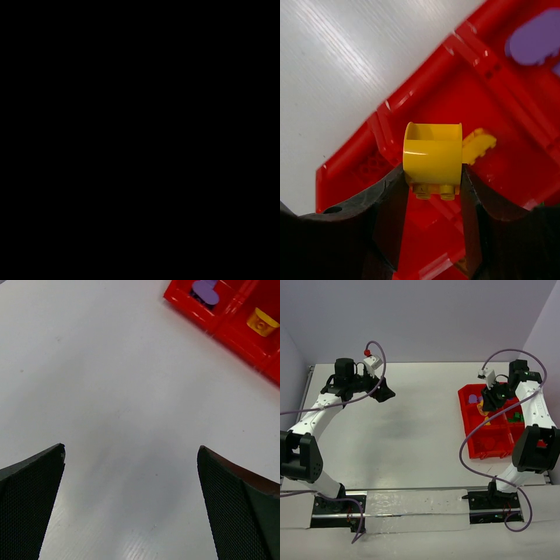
the yellow rounded lego at pixel (x=432, y=157) / point (x=533, y=70) distance: 7.9 inches.
the yellow rounded lego at pixel (x=432, y=157) distance to camera: 4.9 inches.
greater camera distance (point (x=362, y=205), point (x=440, y=242)): Point (x=440, y=242).
point (x=515, y=240) distance to camera: 1.6 inches.
point (x=552, y=25) depth value: 8.3 inches.
point (x=431, y=162) depth: 4.9 inches.
point (x=533, y=70) or point (x=462, y=184) farther away: Point (x=533, y=70).
